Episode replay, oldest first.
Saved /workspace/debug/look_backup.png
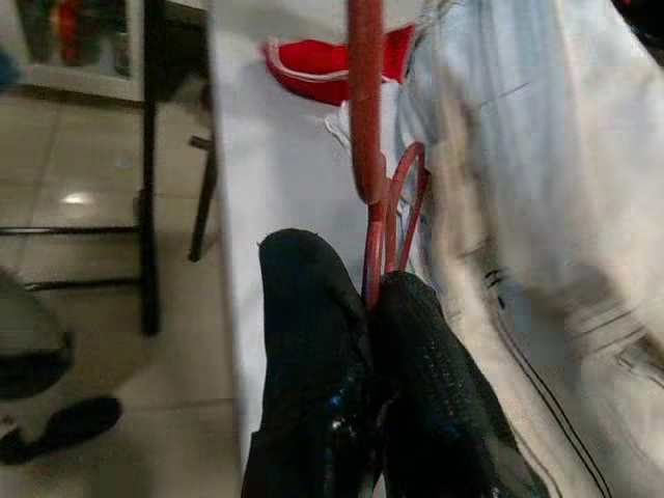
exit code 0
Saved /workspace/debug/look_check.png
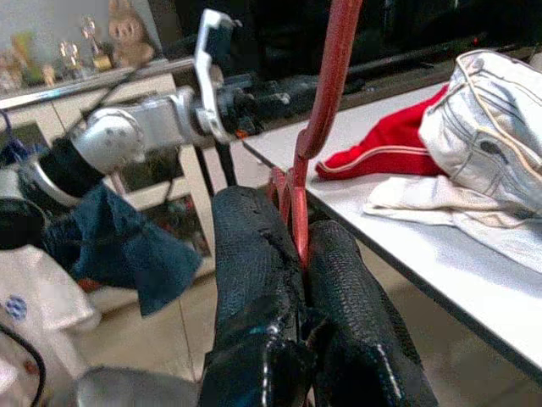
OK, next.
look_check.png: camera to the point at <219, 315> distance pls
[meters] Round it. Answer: It's about 0.06 metres away.
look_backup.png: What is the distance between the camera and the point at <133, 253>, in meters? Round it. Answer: Around 0.93 metres.
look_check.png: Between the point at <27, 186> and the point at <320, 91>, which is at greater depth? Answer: It would be the point at <27, 186>.
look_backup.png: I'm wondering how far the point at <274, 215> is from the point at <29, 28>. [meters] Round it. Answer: Close to 1.13 metres.
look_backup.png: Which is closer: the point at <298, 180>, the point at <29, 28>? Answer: Closer: the point at <298, 180>
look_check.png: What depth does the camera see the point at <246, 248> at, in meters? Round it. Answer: Maybe 0.07 metres.
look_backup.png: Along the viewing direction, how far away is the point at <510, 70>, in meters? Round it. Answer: It's 0.20 metres away.
